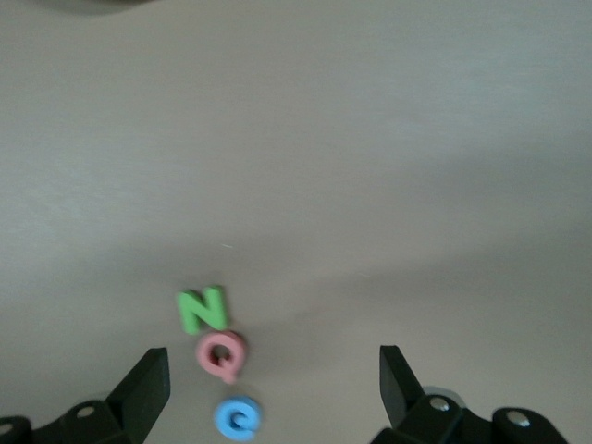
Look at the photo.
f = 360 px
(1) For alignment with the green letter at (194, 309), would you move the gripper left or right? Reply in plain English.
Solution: In this image, the green letter at (194, 309) sits on the gripper's left.
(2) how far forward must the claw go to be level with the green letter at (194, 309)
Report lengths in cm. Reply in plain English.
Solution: The forward distance from the fingertips along the gripper's pointing direction to the green letter at (194, 309) is 9.6 cm.
